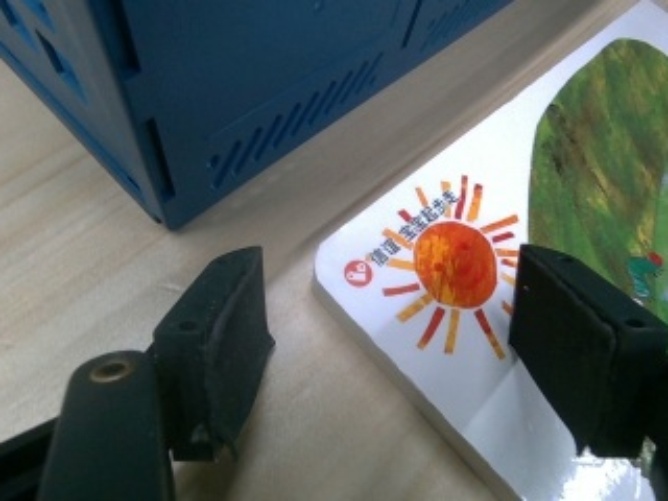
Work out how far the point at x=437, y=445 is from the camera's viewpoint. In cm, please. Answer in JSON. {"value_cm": 10.4}
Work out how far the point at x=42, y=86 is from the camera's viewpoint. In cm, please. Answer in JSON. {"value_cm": 12.0}
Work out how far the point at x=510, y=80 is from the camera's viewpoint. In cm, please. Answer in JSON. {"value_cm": 16.2}
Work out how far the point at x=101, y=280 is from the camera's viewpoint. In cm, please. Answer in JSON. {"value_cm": 10.8}
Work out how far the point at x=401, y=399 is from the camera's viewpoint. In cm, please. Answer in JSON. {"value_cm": 10.7}
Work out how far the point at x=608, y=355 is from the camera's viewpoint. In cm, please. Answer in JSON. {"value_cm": 6.4}
